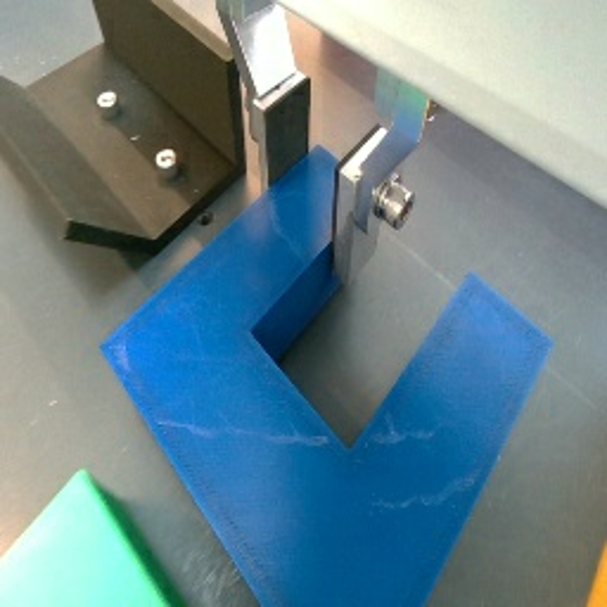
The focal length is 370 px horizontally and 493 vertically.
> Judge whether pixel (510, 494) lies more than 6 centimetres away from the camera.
yes
